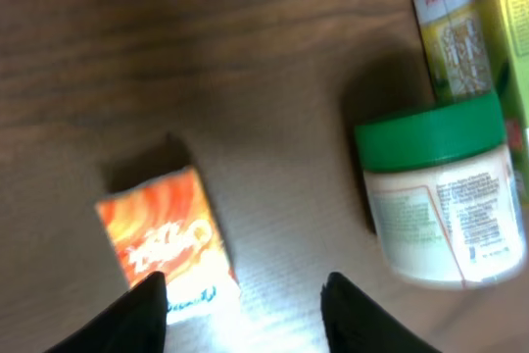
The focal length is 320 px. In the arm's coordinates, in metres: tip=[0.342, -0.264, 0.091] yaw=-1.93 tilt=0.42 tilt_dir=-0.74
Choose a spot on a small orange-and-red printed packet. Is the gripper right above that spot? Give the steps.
Small orange-and-red printed packet: at (167, 244)
Going straight down, the gripper lands at: (218, 233)
Offset right in the picture ~ -0.025 m
Offset up in the picture ~ -0.005 m
Picture right, in the arm's axes = (cos(yaw), sin(yaw)) = (cos(-1.93), sin(-1.93)) = (-0.352, -0.936)
Picture up, in the arm's axes = (-sin(yaw), cos(yaw)) = (0.936, -0.352)
Move = offset right * picture right + offset up * picture up = -0.025 * (-0.352, -0.936) + (-0.005) * (0.936, -0.352) = (0.004, 0.025) m
New position = tip + move = (0.342, -0.264) + (0.004, 0.025) = (0.346, -0.239) m
Distance to move = sqrt(0.004**2 + 0.025**2) = 0.025 m
Lined up (within 0.02 m)? 0.025 >= 0.02, so no
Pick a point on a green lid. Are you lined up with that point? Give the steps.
Green lid: at (433, 136)
Going straight down, the gripper lands at: (218, 233)
Offset right in the picture ~ 0.089 m
Offset up in the picture ~ 0.050 m
Picture right, in the arm's axes = (cos(yaw), sin(yaw)) = (cos(-1.93), sin(-1.93)) = (-0.352, -0.936)
Picture up, in the arm's axes = (-sin(yaw), cos(yaw)) = (0.936, -0.352)
Move = offset right * picture right + offset up * picture up = 0.089 * (-0.352, -0.936) + 0.050 * (0.936, -0.352) = (0.015, -0.101) m
New position = tip + move = (0.342, -0.264) + (0.015, -0.101) = (0.357, -0.365) m
Distance to move = sqrt(0.015**2 + (-0.101)**2) = 0.102 m
Lined up (within 0.02 m)? 0.102 >= 0.02, so no
